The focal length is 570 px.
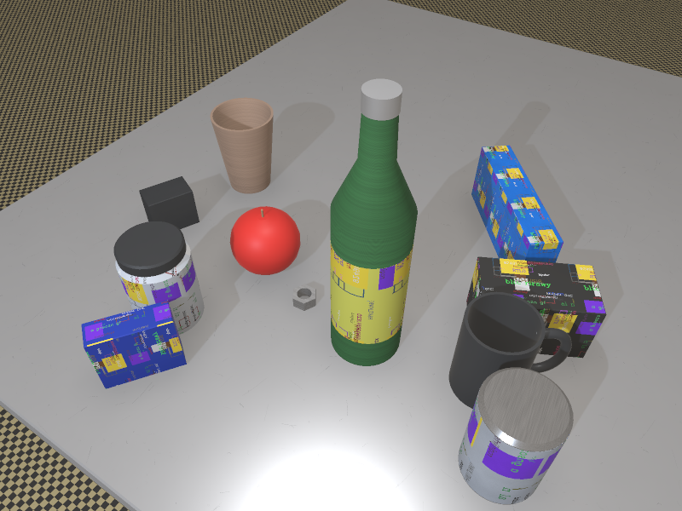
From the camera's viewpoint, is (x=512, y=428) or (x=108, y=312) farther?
(x=108, y=312)

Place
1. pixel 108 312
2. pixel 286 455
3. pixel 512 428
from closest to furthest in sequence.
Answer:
1. pixel 512 428
2. pixel 286 455
3. pixel 108 312

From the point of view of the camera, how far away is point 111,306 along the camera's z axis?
0.659 meters

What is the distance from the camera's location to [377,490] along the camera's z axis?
0.513 m

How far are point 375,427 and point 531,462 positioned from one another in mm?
161

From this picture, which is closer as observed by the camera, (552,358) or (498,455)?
(498,455)

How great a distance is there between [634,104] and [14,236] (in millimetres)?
982

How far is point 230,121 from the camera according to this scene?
2.568 feet

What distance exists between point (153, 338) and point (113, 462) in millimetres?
117

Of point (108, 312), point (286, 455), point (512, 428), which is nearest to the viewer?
point (512, 428)

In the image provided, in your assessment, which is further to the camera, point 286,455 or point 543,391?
point 286,455

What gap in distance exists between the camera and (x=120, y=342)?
0.544 m

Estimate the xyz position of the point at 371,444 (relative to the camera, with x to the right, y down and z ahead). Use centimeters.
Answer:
(2.9, 18.0, 54.3)

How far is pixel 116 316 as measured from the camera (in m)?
0.556

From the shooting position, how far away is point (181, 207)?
0.728 metres

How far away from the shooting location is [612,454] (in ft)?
1.768

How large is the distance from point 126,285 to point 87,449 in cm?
15.7

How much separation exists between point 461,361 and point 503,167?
0.286 meters

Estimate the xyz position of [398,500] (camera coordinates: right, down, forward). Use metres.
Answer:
(0.051, 0.217, 0.507)

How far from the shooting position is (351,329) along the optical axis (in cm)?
56.5

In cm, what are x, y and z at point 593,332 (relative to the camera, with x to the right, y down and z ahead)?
(25.7, 7.8, 58.2)

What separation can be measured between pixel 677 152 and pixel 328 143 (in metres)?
0.536

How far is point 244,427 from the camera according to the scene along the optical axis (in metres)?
0.554
